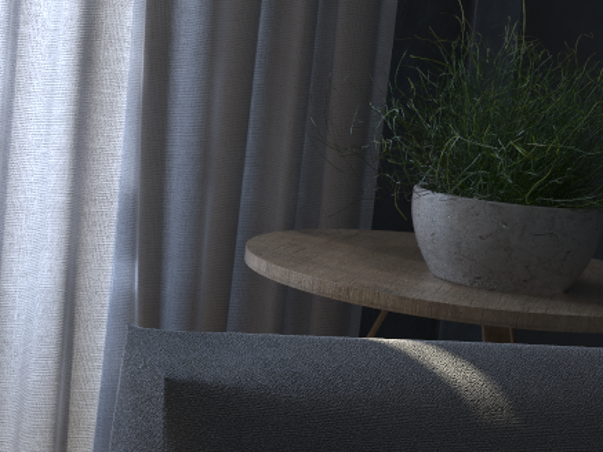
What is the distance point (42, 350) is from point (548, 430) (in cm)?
125

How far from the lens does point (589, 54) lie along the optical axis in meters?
2.08

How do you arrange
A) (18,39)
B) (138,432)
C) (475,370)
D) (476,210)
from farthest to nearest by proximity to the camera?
(18,39), (476,210), (475,370), (138,432)

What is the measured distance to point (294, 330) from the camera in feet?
7.58

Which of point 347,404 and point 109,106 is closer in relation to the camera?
point 347,404

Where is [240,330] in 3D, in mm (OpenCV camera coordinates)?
(-111, 189, 2247)

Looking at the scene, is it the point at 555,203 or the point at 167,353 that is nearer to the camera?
the point at 167,353

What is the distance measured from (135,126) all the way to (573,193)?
35.7 inches

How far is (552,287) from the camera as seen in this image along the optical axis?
1479mm

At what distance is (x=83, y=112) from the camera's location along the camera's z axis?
6.84ft

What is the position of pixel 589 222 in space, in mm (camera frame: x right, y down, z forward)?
(341, -5, 1461)

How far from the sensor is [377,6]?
7.26ft

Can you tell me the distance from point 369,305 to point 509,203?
265 millimetres

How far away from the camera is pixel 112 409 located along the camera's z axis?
2212 millimetres

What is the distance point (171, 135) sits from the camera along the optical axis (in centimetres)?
212

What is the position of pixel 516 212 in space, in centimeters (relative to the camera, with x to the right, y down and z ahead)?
(25, -2, 143)

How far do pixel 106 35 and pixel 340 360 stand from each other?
1101 mm

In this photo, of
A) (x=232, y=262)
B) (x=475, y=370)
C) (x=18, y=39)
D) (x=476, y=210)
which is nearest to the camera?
(x=475, y=370)

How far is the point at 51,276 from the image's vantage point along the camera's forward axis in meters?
2.14

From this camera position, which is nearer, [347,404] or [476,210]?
[347,404]

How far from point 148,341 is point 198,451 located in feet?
0.49

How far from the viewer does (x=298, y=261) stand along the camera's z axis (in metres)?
1.54

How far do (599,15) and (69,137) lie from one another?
93 centimetres
